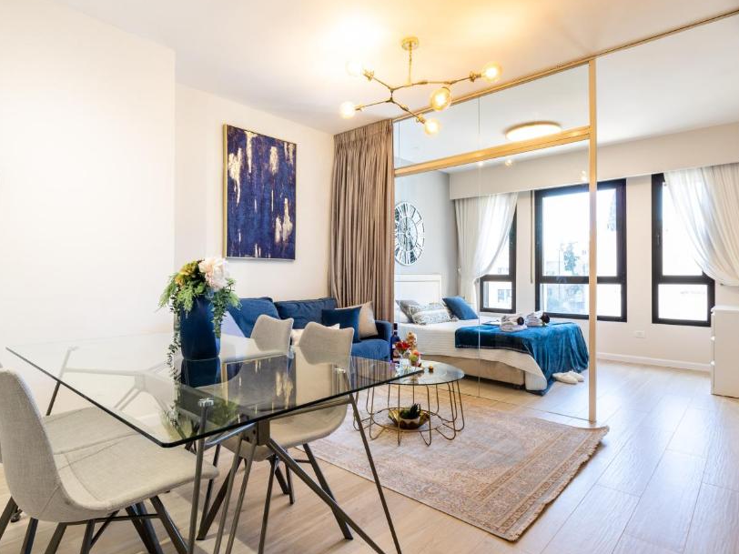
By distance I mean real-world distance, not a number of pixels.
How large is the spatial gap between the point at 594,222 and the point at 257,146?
3202 mm

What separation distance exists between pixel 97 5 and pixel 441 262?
11.6ft

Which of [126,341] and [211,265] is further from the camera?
[126,341]

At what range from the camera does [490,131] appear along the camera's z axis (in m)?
4.05

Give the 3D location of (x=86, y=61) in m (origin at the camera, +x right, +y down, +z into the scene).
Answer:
(-1.90, -1.45, 2.84)

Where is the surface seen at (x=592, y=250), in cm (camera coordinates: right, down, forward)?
(178, -21, 346)

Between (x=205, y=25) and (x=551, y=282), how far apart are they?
3761mm

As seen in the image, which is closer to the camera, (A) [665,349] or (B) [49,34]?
(B) [49,34]

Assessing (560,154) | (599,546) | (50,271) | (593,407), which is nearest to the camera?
(599,546)

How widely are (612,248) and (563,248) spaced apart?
6.10 ft

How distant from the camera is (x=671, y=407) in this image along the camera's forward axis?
370cm

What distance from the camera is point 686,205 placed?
16.8ft

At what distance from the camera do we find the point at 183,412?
4.16ft

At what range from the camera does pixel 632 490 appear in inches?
89.0

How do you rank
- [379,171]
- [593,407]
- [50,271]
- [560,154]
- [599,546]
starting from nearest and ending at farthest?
[599,546]
[50,271]
[593,407]
[560,154]
[379,171]

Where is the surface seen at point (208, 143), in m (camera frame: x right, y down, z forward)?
(-1.52, -1.26, 4.01)

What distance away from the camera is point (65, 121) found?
2744mm

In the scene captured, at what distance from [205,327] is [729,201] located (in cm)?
569

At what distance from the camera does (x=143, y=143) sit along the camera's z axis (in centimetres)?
312

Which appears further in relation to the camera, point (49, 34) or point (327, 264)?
point (327, 264)

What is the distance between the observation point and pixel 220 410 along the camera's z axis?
4.16ft

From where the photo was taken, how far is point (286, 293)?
4671 millimetres

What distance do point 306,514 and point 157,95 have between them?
10.1 ft
